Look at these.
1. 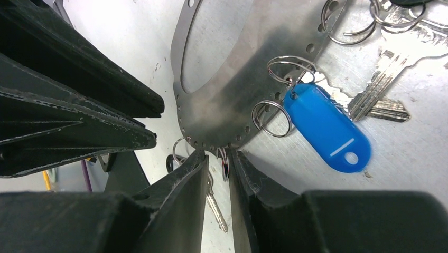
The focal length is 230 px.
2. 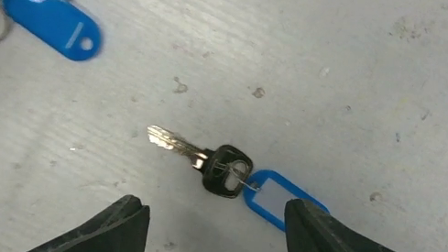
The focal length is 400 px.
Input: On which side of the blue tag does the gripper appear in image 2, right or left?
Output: Right
